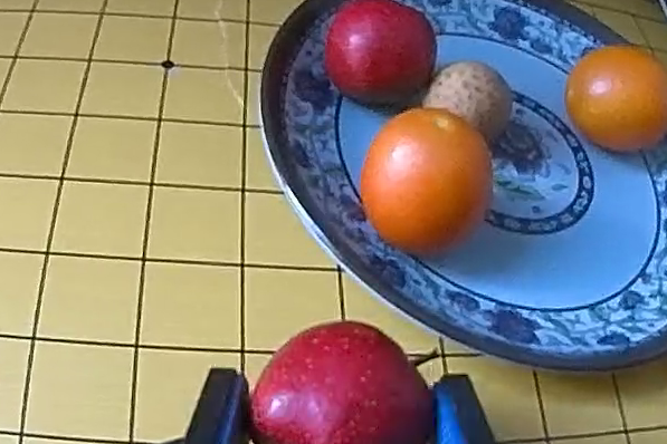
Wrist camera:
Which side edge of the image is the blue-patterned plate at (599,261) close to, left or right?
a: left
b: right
b

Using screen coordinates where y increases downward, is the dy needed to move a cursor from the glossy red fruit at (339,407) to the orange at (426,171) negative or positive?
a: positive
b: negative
b

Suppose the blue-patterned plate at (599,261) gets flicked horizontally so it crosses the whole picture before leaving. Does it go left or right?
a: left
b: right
a

